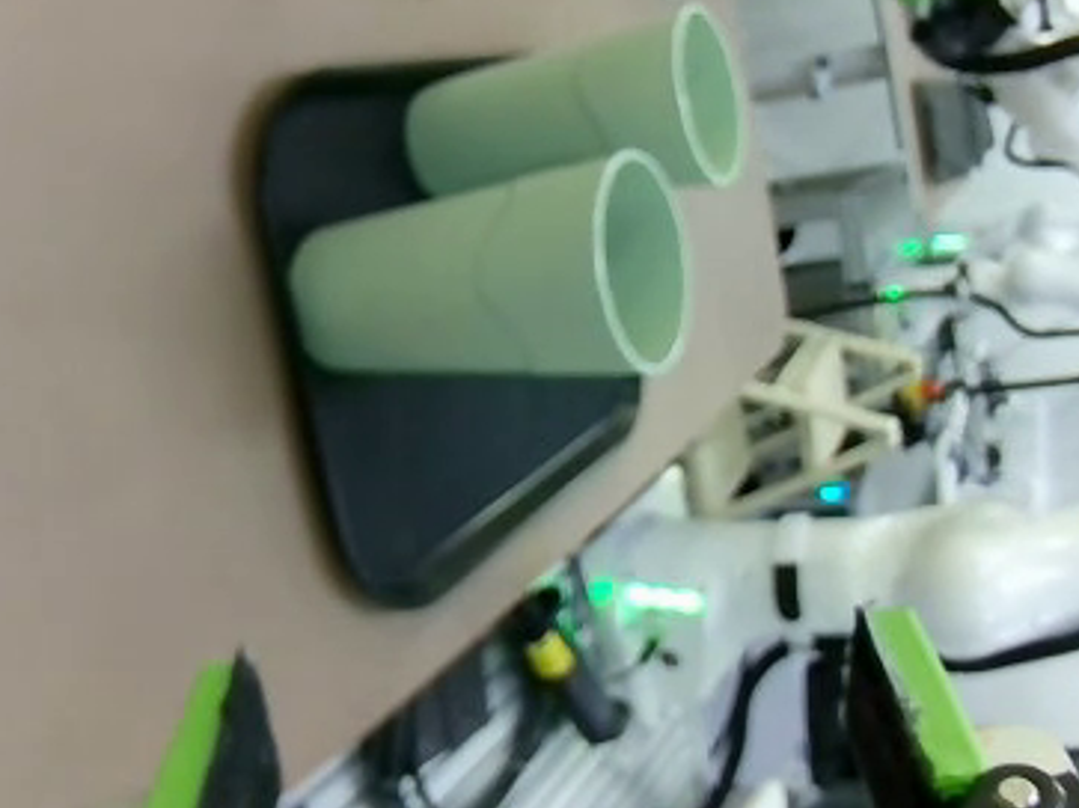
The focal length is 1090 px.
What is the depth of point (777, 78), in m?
2.801
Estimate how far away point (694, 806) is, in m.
1.157
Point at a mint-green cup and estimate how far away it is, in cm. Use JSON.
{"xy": [539, 274], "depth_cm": 39.4}
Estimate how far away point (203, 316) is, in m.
0.435
